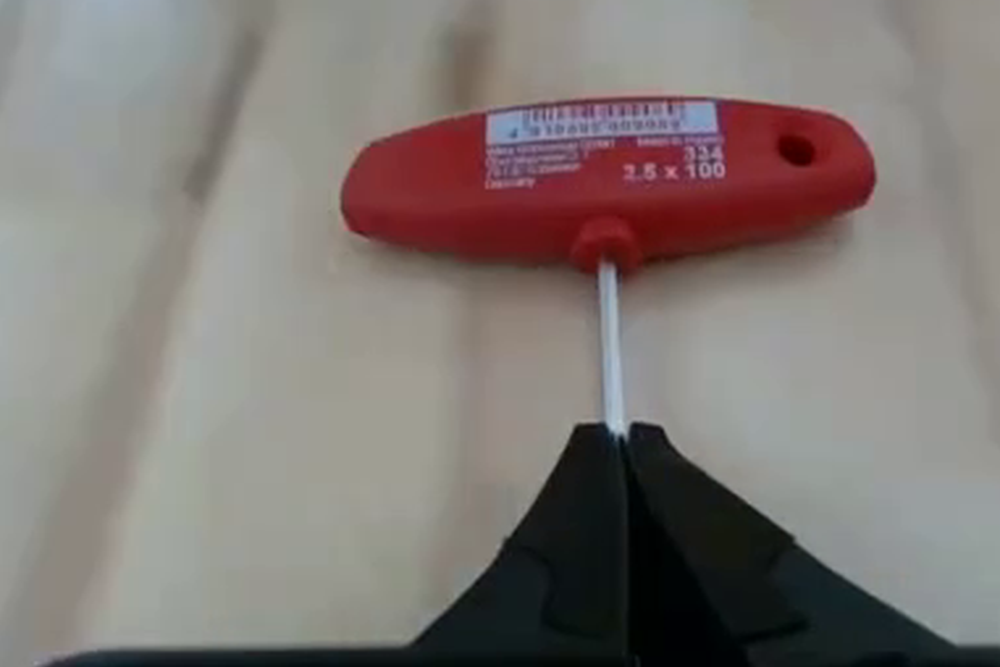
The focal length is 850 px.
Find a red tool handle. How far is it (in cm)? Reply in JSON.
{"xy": [581, 182], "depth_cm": 11.0}
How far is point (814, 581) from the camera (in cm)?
6.7
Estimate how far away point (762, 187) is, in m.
0.109
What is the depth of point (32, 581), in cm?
9.5
